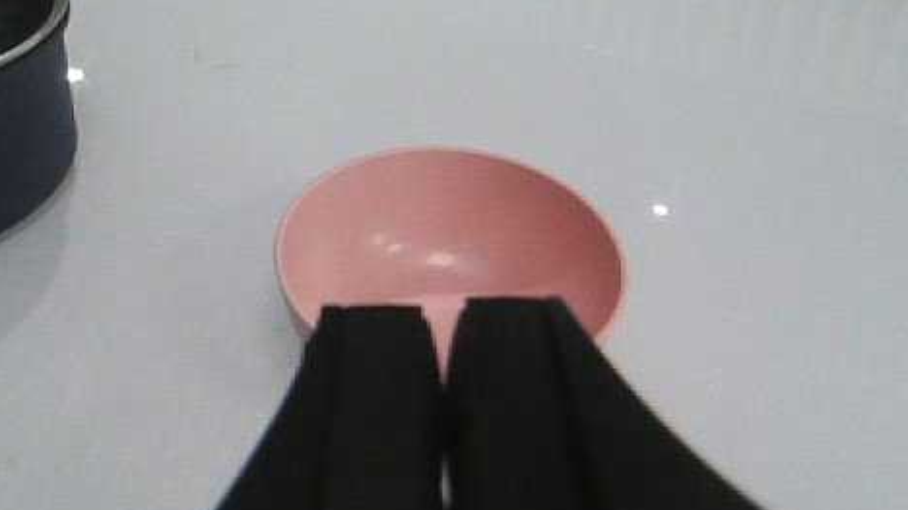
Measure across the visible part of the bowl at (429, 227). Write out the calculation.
Physical span ≈ 13.4 cm
Edges: (276, 256), (621, 256)
Span in pixels = 621 - 276 = 345 px
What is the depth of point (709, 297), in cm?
44.3
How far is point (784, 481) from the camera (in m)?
0.362
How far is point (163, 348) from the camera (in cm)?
39.2
